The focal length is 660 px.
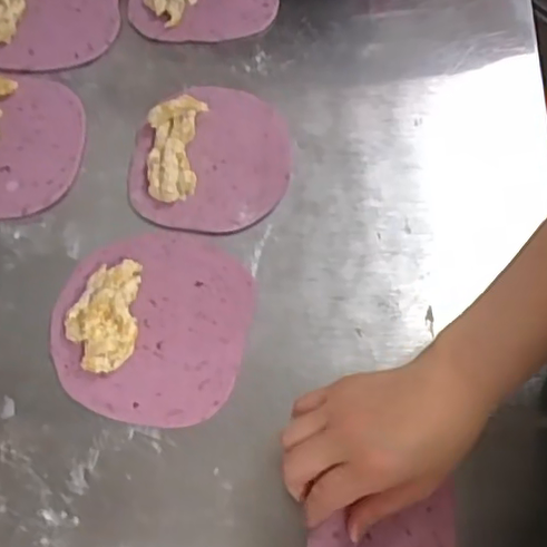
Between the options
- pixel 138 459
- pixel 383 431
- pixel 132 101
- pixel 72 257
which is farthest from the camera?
pixel 132 101

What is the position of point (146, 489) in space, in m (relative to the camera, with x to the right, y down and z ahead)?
(-0.087, 0.148, 0.447)

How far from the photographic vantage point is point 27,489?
444mm

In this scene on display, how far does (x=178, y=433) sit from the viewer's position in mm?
461

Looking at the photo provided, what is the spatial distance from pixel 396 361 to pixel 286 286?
3.90 inches

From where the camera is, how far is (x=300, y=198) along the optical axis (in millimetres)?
541

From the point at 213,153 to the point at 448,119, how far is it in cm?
19.8

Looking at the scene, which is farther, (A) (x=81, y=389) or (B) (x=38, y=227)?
(B) (x=38, y=227)

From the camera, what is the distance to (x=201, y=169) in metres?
0.55

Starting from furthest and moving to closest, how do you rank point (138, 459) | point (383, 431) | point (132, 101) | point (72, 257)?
point (132, 101) > point (72, 257) > point (138, 459) > point (383, 431)

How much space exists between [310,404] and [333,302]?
0.351 ft

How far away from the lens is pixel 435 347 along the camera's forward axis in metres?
0.40

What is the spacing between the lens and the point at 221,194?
1.761ft

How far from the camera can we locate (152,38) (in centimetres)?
60.4

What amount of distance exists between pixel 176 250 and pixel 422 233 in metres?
0.19

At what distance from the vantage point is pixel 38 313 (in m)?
0.51

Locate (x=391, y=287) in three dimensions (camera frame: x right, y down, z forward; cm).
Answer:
(9.0, 1.1, 50.8)

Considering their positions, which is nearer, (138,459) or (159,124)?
(138,459)

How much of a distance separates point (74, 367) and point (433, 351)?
0.26 meters

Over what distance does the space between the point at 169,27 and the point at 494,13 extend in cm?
29.6

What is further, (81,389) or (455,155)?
(455,155)

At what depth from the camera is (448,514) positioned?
433mm

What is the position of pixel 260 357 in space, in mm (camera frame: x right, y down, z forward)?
(-10, 61, 481)
